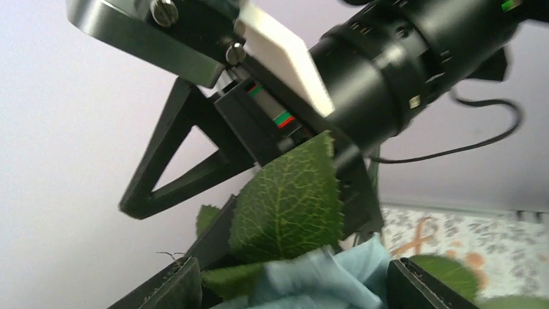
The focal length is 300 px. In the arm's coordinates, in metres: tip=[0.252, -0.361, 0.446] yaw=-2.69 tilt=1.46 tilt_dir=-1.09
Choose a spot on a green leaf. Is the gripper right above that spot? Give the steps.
Green leaf: pixel (287, 221)
Where the gripper would land: (295, 274)
Offset right in the picture ~ 0.004 m
Offset up in the picture ~ 0.000 m
Picture right, in the arm's axes = (cos(yaw), sin(yaw)) = (cos(-2.69), sin(-2.69)) = (-0.900, -0.436)
Picture up, in the arm's axes = (-sin(yaw), cos(yaw)) = (0.436, -0.900)
Move = offset right * picture right + offset up * picture up = 0.004 * (-0.900, -0.436) + 0.000 * (0.436, -0.900) = (-0.004, -0.002) m
New position = tip + move = (0.252, -0.361) + (-0.004, -0.002) = (0.248, -0.363) m
Length of the move = sqrt((-0.004)**2 + (-0.002)**2) = 0.004 m
Lined up (within 0.02 m)? 0.004 < 0.02, so yes
